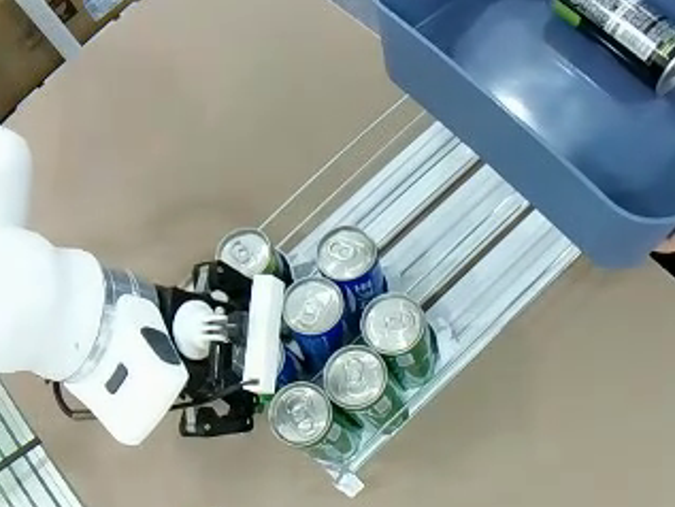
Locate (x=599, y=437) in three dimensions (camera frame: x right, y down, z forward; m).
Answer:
(0.243, 0.171, 0.671)

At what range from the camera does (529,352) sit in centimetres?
71.6

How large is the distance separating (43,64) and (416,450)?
6.025ft

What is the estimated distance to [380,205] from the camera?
0.804 meters

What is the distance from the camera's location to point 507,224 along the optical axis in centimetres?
76.5

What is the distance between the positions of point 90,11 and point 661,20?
1909 millimetres

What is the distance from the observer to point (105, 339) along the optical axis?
1.553ft

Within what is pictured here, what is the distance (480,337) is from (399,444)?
0.129 m

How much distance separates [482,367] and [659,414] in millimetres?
177

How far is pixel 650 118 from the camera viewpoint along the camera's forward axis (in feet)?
1.849

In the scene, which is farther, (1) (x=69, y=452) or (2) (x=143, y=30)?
(2) (x=143, y=30)

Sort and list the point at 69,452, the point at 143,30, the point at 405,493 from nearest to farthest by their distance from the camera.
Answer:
the point at 405,493
the point at 69,452
the point at 143,30

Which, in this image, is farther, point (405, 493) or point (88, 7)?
point (88, 7)

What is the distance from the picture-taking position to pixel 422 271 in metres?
0.766

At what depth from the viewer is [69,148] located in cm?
93.2

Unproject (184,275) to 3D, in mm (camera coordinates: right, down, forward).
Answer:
(-168, 23, 827)

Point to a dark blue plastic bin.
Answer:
[488,67]

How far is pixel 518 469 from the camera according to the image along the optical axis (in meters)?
0.678
